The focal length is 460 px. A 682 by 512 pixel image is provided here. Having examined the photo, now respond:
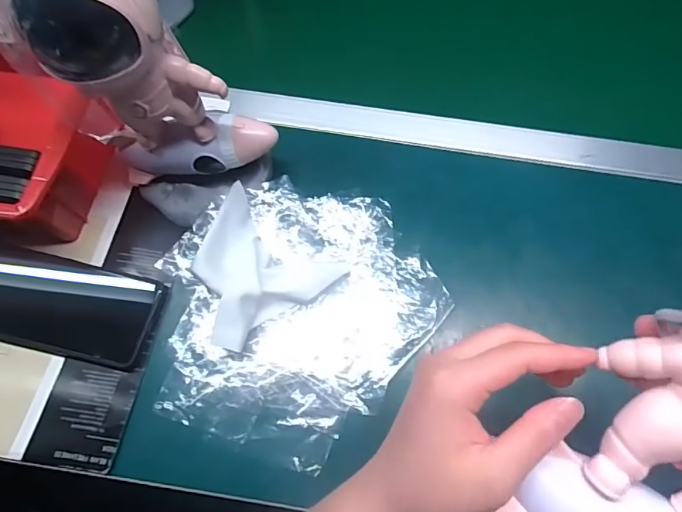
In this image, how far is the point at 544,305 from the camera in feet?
1.370

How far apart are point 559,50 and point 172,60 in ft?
2.420

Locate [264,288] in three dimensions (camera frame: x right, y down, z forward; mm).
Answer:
(-63, 27, 389)

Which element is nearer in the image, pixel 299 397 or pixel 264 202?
pixel 299 397

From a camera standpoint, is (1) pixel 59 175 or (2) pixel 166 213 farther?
(2) pixel 166 213

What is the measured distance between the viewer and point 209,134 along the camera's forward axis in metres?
0.384

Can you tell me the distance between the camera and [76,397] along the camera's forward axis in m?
0.378

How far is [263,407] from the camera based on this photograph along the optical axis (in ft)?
1.286

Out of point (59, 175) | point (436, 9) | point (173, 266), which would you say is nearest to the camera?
point (59, 175)

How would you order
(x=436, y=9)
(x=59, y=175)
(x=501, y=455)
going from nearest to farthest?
1. (x=501, y=455)
2. (x=59, y=175)
3. (x=436, y=9)

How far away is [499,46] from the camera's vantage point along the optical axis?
2.623 feet

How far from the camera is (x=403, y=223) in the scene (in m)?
0.439

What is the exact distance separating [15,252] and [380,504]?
368 mm

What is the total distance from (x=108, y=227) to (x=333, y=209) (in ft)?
0.679

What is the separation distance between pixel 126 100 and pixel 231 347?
20.0 centimetres

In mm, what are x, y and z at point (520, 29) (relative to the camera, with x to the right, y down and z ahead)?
(319, -403, 776)

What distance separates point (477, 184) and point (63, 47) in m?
0.356

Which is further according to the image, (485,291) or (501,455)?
(485,291)

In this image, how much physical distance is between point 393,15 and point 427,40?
7.9 centimetres

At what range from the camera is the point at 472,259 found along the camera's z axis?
43.1cm

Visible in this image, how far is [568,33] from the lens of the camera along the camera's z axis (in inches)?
30.22

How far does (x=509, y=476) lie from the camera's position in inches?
8.32

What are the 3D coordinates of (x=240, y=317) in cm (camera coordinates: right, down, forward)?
(-8.2, 5.0, 38.8)
